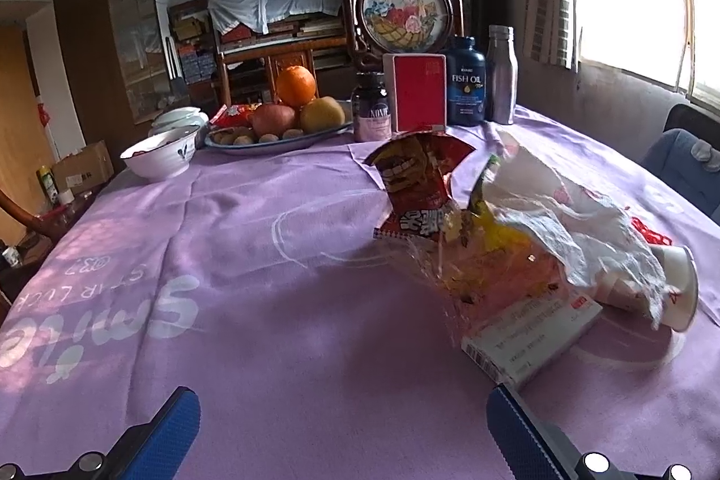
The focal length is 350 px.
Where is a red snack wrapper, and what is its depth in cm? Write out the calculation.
Location: (420, 185)
Edges: (374, 167), (451, 198)
Apparent span = sqrt((451 - 374)**2 + (198 - 167)**2) = 83 px
True span ~ 6.4 cm
Distance = focal length * true span / apparent span = 350 * 6.4 / 83 = 27.0 cm
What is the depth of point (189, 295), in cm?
25.4
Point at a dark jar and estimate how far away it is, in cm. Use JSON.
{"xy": [372, 109], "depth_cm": 47.1}
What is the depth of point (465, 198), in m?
0.347
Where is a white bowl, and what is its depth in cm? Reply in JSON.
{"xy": [160, 154], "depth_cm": 45.6}
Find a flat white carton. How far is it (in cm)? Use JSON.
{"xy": [533, 338], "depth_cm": 17.8}
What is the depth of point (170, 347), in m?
0.213
